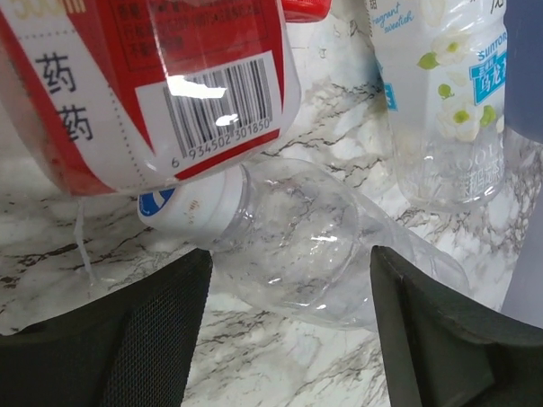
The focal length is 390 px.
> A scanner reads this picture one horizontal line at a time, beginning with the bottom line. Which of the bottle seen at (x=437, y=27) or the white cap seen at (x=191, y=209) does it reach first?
The white cap
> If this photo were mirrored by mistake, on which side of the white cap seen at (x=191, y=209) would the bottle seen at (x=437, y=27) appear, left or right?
Left
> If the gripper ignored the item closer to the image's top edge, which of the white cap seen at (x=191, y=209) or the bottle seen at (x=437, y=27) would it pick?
The white cap
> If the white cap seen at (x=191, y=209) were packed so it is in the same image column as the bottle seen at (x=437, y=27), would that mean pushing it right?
Yes
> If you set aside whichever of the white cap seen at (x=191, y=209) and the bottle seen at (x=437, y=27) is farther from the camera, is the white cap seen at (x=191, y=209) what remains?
Yes
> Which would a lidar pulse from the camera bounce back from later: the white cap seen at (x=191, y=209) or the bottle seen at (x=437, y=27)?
The bottle
